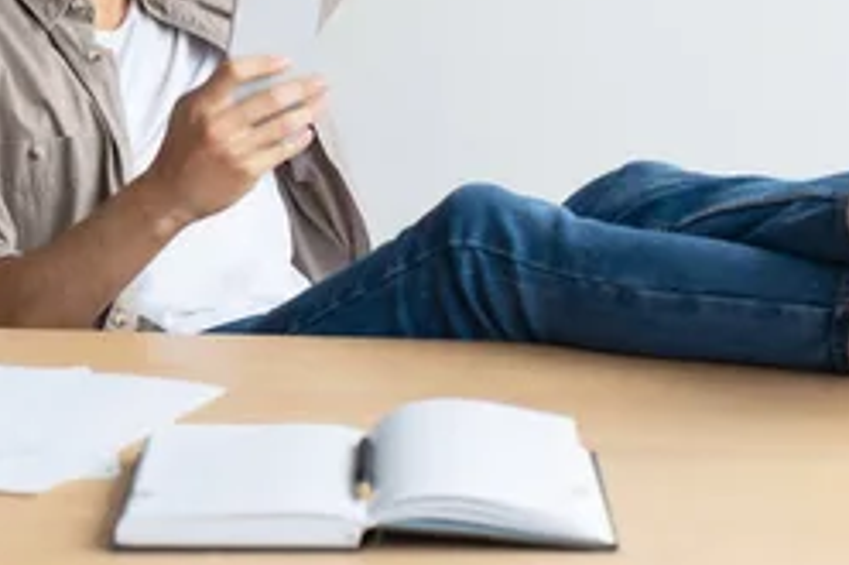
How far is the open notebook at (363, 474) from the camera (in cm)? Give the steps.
Opposite edges: (131, 474), (599, 474)
True span ≈ 24.7 cm
Span in the image = 599 - 131 = 468 px
Focal length ≈ 1930 px
Distance = focal length · true span / span in the image = 1930 · 24.7 / 468 = 101.9 cm
